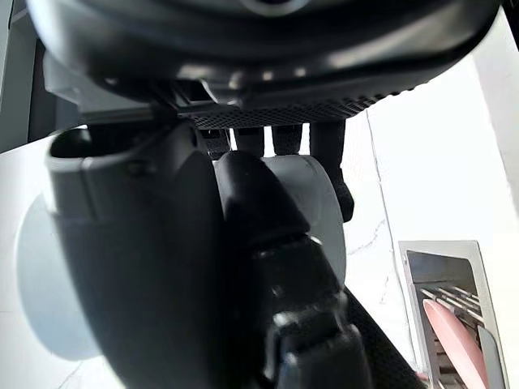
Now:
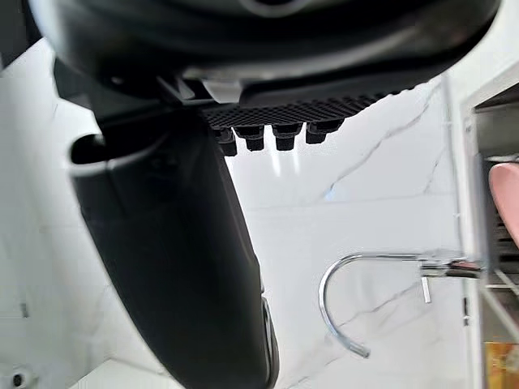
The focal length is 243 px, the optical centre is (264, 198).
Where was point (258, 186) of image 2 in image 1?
hidden
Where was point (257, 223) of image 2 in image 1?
hidden
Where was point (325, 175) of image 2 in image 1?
hidden
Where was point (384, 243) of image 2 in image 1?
hidden
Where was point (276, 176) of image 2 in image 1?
hidden
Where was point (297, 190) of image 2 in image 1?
hidden
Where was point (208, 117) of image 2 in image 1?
on the gripper
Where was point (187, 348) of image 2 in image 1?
on the gripper
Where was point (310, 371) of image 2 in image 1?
out of view
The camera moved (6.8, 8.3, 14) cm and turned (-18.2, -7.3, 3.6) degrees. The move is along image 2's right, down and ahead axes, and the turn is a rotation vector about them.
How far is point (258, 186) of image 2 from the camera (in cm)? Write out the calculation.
In image 1: hidden, so can't triangulate
Depth by eye ≈ 80.0 cm
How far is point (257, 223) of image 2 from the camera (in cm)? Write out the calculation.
In image 1: hidden, so can't triangulate
Depth by eye ≈ 82.1 cm
